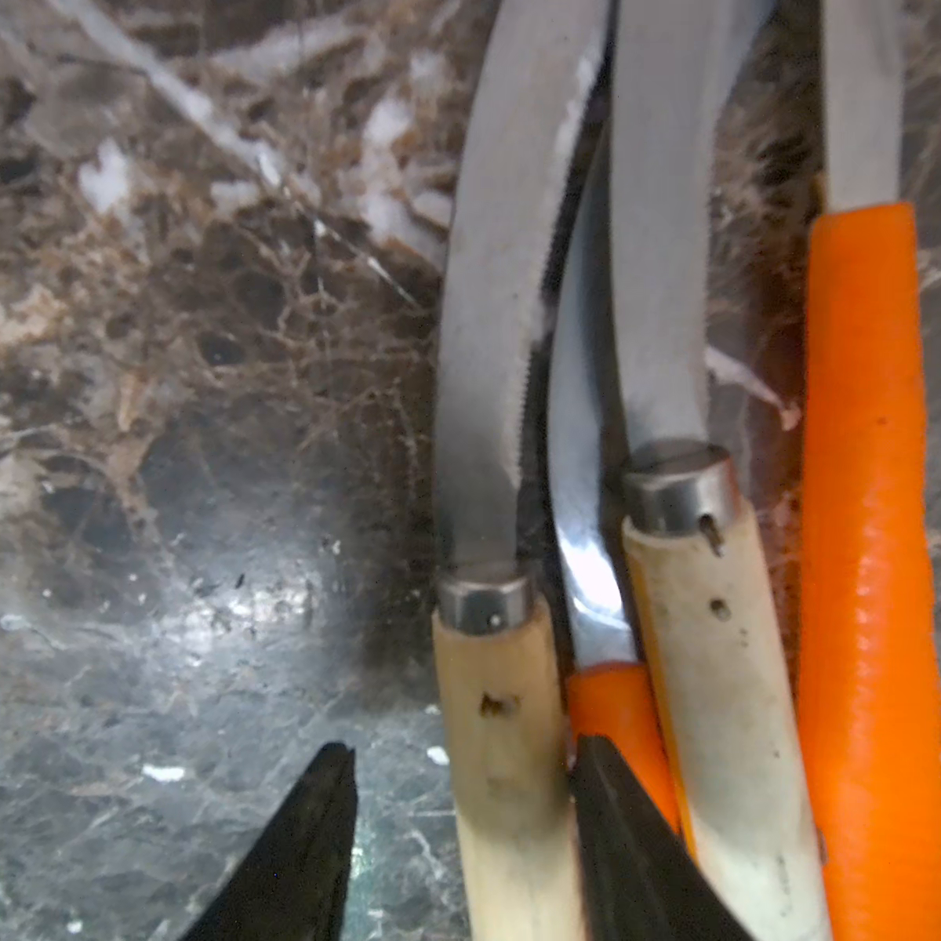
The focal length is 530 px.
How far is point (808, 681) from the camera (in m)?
0.100
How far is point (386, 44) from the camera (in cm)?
7.5
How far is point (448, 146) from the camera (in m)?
0.079
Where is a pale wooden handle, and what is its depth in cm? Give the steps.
Location: (496, 674)
Endpoints: (452, 784), (565, 769)
Size in the image = √((565 − 452)² + (784 − 769)²) = 114 px
Physical size ≈ 1.9 cm
Depth = focal length × physical size / size in the image = 530 × 1.9 / 114 = 8.8 cm
